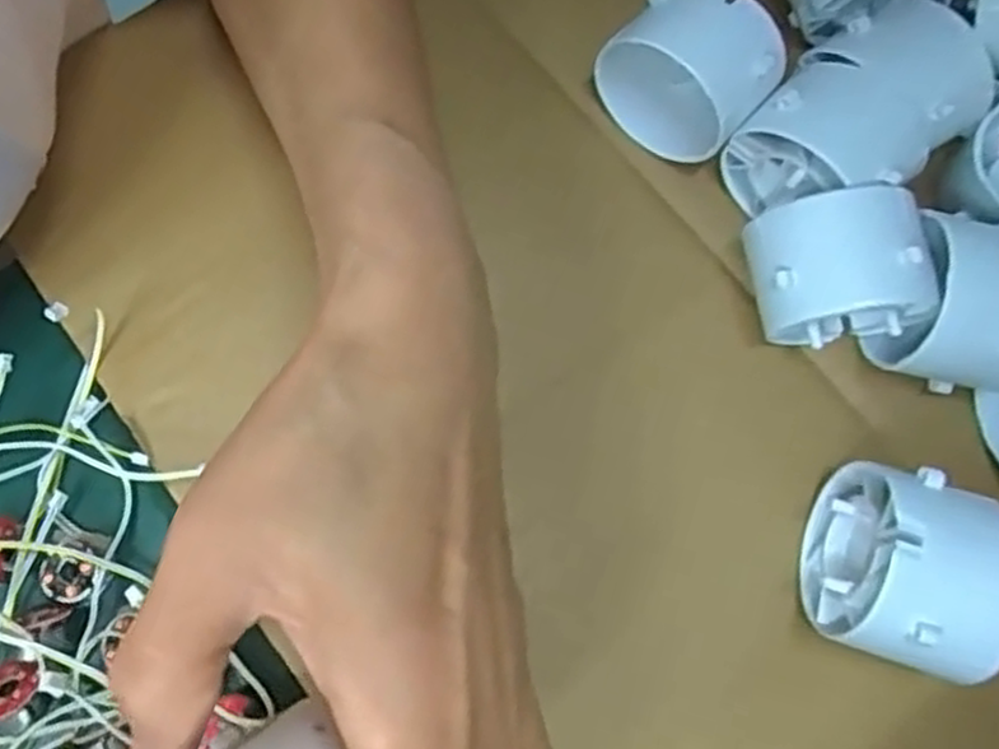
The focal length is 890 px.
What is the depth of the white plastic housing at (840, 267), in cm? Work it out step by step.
Endpoints: (754, 290), (929, 248)
Actual span ≈ 5.4 cm
Span in the image = √((929 - 754)² + (290 - 248)²) = 180 px
Depth = focal length × actual span / span in the image = 890 × 5.4 / 180 = 26.7 cm
